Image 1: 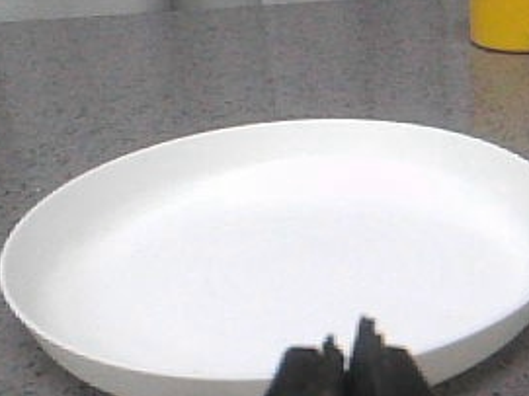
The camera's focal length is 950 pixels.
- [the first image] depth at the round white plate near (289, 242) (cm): 35
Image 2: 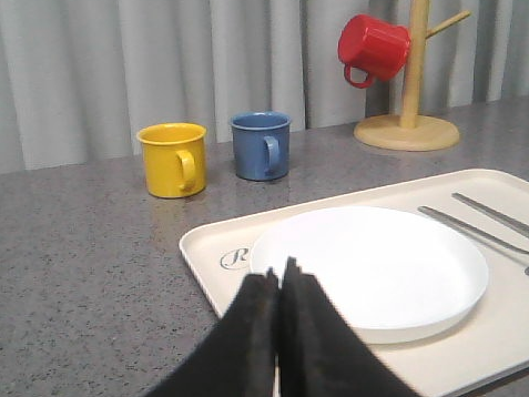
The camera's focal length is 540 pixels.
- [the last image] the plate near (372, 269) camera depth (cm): 45
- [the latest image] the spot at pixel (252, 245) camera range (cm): 51
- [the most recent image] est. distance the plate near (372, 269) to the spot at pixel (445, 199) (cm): 18
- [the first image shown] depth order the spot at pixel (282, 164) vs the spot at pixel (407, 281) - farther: spot at pixel (282, 164)
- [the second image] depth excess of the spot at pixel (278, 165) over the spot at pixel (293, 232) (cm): 15
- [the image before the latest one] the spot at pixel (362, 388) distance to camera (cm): 11
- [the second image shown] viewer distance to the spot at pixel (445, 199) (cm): 59
